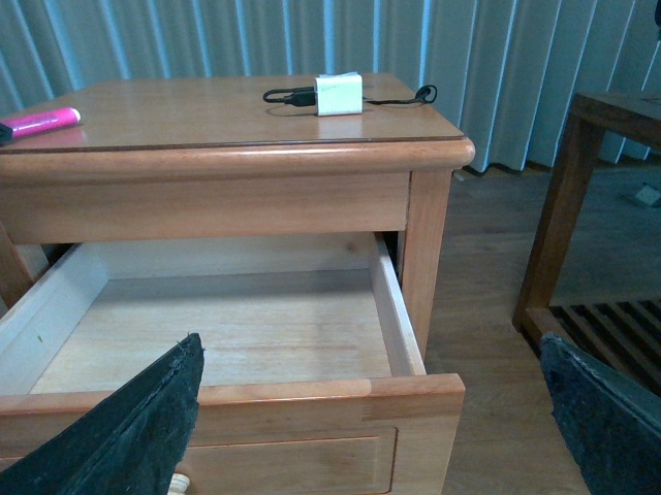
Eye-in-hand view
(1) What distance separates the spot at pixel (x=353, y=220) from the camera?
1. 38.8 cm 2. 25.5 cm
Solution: 1. 38.8 cm
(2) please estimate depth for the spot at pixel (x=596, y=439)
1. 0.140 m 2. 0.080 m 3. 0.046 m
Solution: 2. 0.080 m
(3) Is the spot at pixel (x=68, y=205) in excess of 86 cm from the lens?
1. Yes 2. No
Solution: 2. No
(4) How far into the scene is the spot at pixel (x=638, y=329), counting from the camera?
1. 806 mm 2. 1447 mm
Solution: 1. 806 mm
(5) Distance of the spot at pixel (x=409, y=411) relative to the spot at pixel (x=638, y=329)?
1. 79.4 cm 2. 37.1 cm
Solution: 1. 79.4 cm
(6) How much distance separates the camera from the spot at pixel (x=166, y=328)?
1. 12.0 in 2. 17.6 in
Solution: 2. 17.6 in
